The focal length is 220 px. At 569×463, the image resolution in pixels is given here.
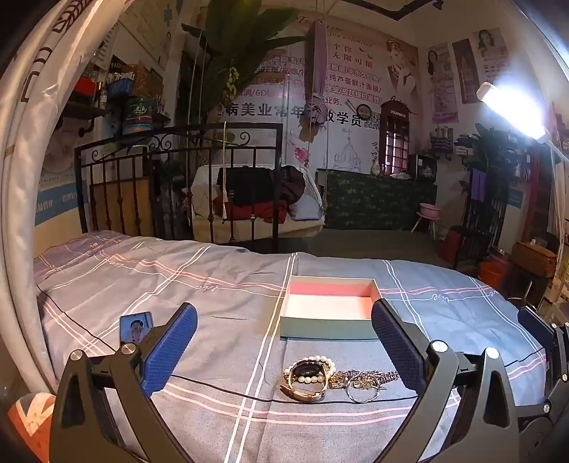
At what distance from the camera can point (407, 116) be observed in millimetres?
2695

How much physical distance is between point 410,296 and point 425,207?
8.745 ft

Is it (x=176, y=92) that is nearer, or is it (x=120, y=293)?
(x=120, y=293)

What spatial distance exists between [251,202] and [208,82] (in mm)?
1302

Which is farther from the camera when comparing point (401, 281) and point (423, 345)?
point (401, 281)

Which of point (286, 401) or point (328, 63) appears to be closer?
point (286, 401)

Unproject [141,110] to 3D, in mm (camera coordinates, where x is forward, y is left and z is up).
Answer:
(1142, 1059, 954)

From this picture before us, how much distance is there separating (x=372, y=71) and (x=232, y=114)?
2.286 meters

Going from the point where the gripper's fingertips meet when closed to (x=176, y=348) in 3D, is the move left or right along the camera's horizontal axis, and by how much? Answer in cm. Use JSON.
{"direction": "left", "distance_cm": 4.7}

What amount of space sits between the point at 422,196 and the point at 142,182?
336.8 cm

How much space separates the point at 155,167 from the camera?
1.458 m

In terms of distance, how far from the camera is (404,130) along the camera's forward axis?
2763 millimetres

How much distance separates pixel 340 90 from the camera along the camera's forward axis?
99.04 inches

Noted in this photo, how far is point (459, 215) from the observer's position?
7.682 feet

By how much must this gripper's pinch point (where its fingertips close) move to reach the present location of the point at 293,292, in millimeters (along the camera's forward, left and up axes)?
(375, -22, -88)

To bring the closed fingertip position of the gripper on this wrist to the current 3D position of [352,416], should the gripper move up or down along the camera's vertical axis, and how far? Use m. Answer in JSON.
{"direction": "down", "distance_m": 0.189}

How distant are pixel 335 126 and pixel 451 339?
3.002 meters

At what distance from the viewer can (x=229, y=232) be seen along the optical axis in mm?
1578

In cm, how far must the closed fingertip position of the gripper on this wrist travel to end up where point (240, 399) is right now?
21.1

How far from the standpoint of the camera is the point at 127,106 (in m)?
1.082

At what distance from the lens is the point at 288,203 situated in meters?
1.855

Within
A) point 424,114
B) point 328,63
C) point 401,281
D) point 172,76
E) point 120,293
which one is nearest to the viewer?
point 120,293

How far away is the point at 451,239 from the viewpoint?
179.3 cm

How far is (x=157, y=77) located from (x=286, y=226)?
2.266m

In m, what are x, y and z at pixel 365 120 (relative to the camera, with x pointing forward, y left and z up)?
(2.708, -1.192, 1.756)

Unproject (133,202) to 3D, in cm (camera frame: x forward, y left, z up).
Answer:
(100.0, 84.8, 20.7)

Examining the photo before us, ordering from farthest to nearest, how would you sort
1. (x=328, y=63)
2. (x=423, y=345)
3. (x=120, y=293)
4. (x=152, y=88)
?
(x=328, y=63) → (x=152, y=88) → (x=120, y=293) → (x=423, y=345)
